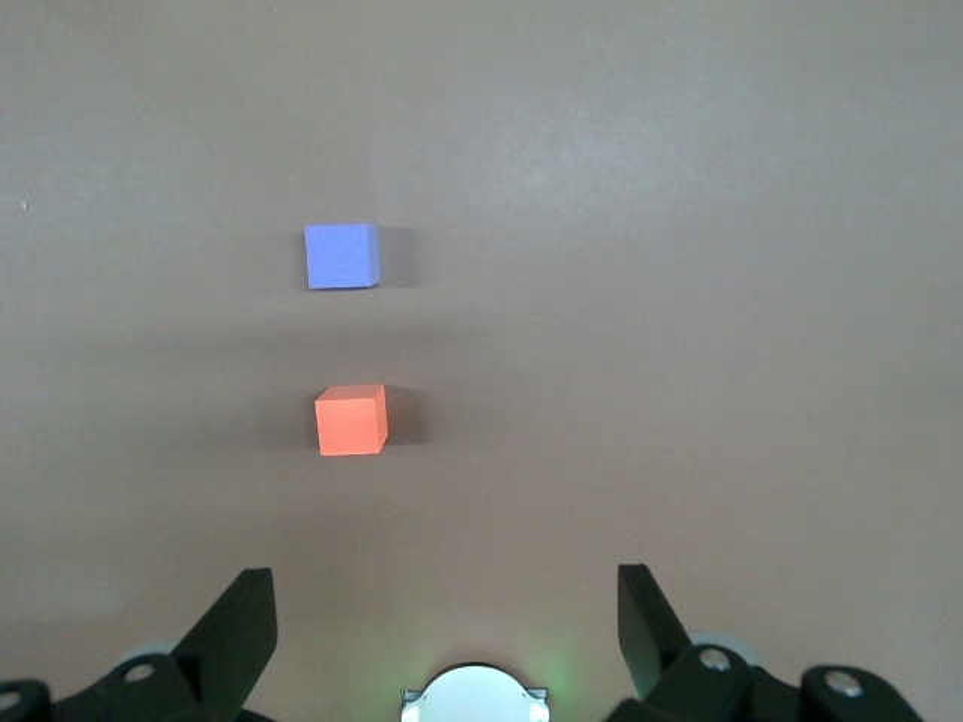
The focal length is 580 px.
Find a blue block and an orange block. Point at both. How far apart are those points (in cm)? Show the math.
Blue block: pixel (342, 251), depth ≈ 55.8 cm
Orange block: pixel (352, 412), depth ≈ 59.5 cm
Offset across the image ≈ 15.7 cm
Depth offset = 59.5 - 55.8 = 3.7 cm
Total distance = √(offset across the image² + depth offset²) = √(15.7² + 3.7²) = 16.1 cm
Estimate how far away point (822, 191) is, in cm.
60.0
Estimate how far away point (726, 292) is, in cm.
62.5
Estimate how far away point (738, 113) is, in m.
0.583
